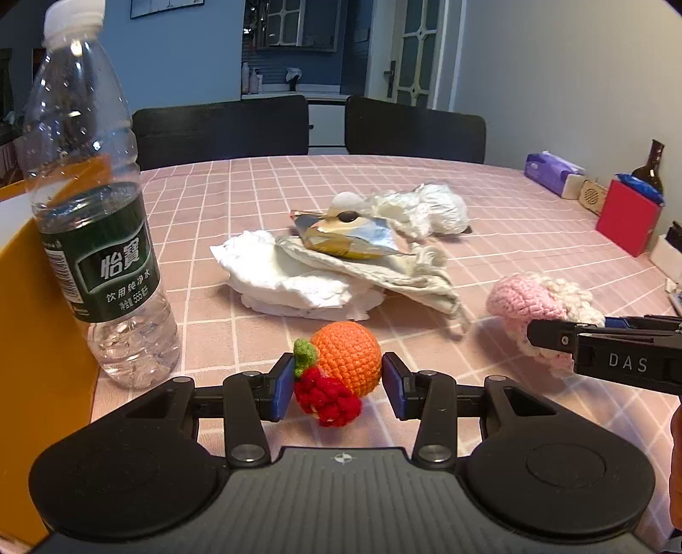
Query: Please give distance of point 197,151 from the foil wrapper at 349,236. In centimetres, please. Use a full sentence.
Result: The direct distance between point 197,151 and the foil wrapper at 349,236 works out to 51 cm.
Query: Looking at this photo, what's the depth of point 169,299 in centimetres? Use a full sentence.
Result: From the lens, point 169,299 is about 24 cm away.
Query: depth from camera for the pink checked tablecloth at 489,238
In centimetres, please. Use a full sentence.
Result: From the lens, the pink checked tablecloth at 489,238 is about 39 cm away.
